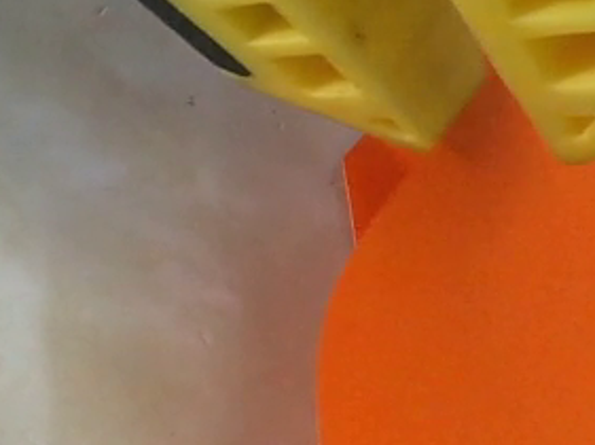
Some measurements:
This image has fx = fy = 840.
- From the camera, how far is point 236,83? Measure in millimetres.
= 170
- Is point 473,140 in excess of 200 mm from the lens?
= No
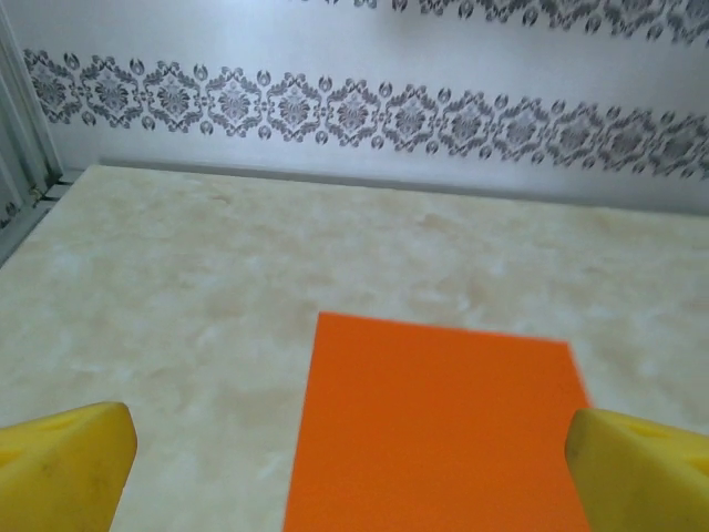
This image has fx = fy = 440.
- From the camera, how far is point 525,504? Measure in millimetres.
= 246
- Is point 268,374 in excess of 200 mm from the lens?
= Yes
